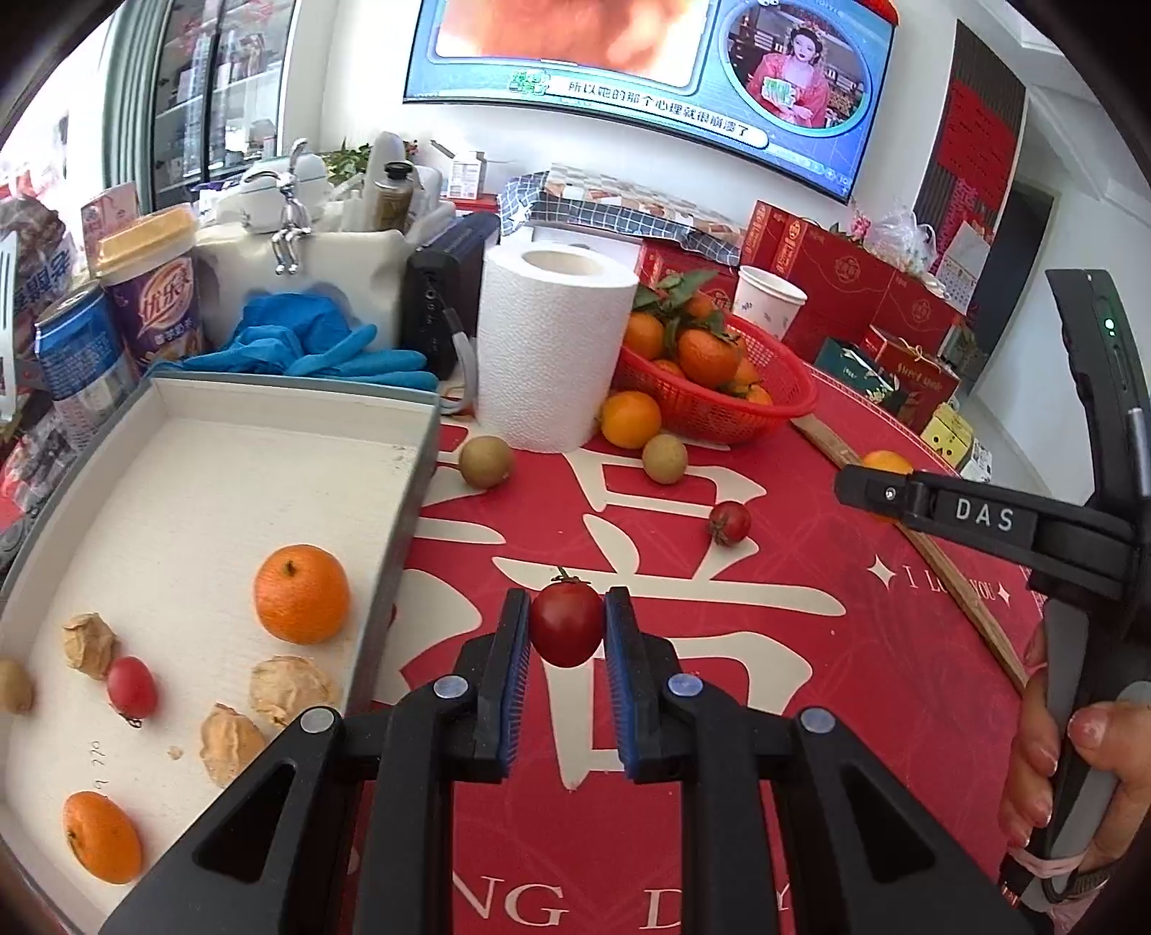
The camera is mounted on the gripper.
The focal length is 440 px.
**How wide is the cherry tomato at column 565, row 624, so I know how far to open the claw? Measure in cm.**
Close to 2.0 centimeters.

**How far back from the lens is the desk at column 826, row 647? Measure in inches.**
It's roughly 7.3 inches from the lens.

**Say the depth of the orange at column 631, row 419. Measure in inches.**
Roughly 9.5 inches from the viewpoint.

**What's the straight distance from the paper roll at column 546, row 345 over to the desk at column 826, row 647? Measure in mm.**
Around 204 millimeters, point to point.

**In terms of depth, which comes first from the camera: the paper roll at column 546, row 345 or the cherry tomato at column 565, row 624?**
Closer: the cherry tomato

